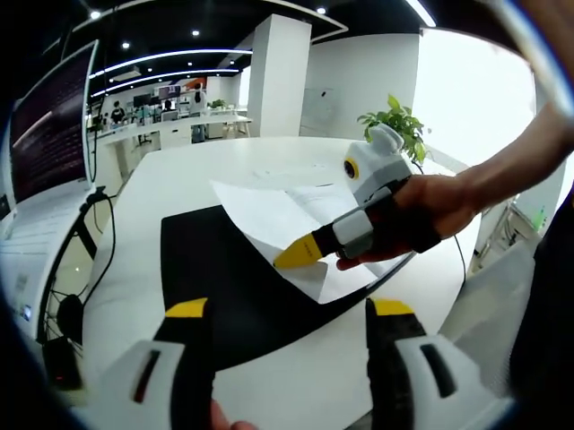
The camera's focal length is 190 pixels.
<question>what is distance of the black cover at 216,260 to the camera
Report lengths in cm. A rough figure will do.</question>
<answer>27</answer>
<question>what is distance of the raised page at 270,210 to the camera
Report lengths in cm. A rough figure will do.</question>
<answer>39</answer>
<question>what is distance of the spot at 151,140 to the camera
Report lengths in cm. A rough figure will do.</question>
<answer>418</answer>
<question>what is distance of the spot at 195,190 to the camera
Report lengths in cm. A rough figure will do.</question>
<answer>45</answer>
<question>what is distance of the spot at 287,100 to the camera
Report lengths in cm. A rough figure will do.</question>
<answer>260</answer>
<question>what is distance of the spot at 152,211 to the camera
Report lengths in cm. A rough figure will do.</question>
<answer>36</answer>
